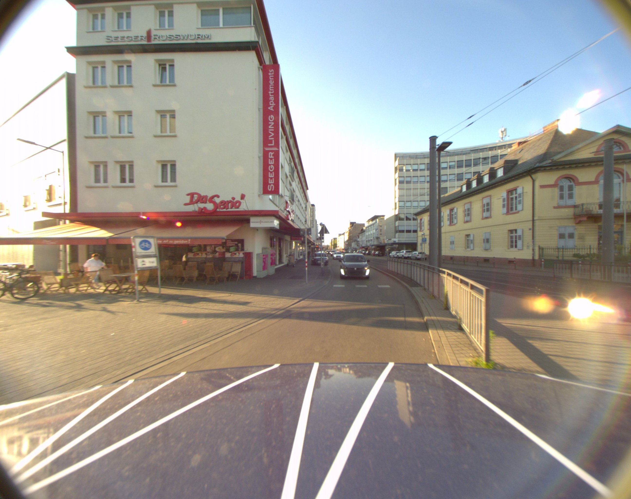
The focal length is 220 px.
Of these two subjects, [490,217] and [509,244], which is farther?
[490,217]

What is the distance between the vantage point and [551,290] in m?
8.77

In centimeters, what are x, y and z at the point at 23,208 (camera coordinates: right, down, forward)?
(-2080, -305, 1571)

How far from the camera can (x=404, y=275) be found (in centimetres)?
1213

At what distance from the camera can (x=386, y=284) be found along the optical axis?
11.6 meters

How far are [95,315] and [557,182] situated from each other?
103ft

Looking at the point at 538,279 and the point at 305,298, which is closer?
the point at 305,298

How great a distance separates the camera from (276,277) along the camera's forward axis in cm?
1364

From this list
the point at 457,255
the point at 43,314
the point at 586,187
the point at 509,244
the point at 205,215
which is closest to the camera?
the point at 43,314

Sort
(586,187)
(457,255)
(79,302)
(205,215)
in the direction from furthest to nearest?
1. (457,255)
2. (586,187)
3. (205,215)
4. (79,302)

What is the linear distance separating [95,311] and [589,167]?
109 ft

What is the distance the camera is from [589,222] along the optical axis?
61.5 ft

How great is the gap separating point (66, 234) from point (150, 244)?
674 centimetres

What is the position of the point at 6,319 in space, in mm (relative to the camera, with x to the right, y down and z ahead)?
(-8518, 1842, 6090)

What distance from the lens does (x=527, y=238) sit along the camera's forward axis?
20908 mm

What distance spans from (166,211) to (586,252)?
32200 millimetres

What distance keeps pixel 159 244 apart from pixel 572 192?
30.5m

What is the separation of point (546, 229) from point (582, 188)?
164 inches

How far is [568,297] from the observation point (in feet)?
24.9

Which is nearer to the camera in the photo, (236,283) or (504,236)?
(236,283)

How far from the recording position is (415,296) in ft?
25.6

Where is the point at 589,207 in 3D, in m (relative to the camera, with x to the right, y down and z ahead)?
(23.05, -3.70, 18.72)

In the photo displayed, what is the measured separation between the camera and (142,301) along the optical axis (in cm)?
777
